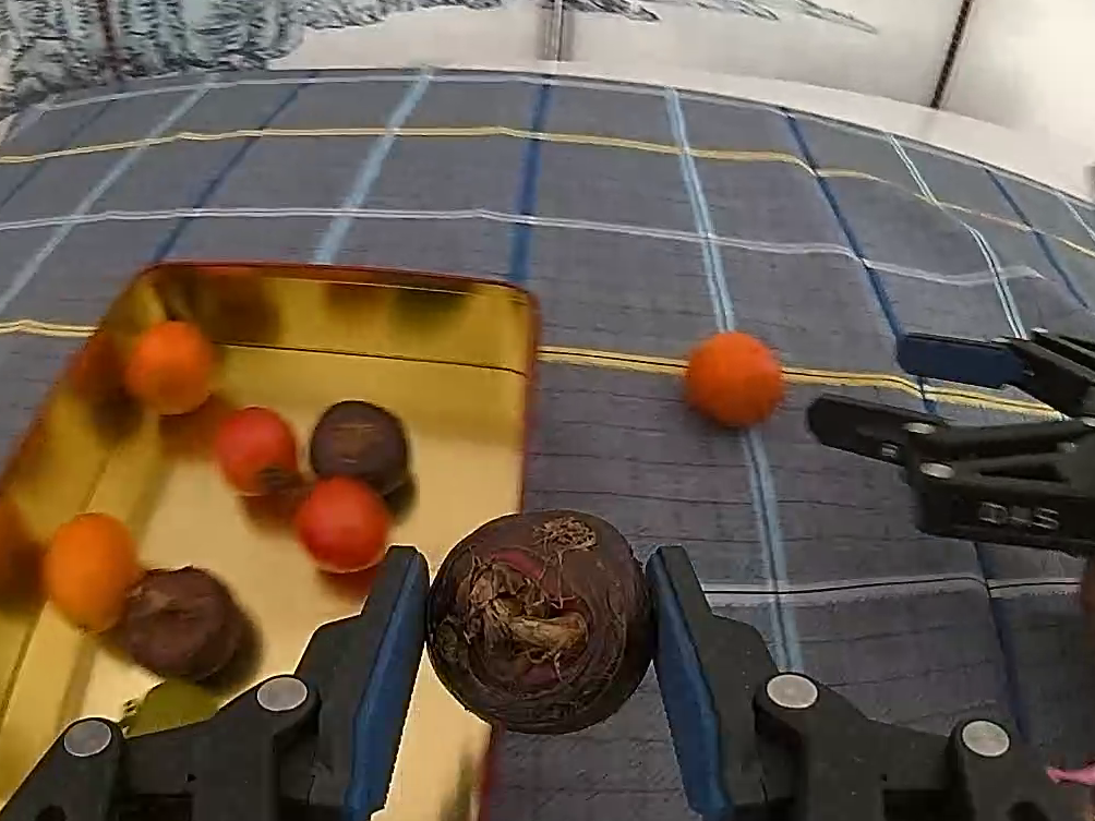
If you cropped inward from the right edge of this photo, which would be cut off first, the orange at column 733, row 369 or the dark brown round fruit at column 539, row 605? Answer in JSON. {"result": "the orange"}
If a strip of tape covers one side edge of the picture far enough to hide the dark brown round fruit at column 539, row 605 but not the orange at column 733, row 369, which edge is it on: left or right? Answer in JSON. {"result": "left"}
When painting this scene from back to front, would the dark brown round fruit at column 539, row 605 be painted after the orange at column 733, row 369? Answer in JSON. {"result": "yes"}
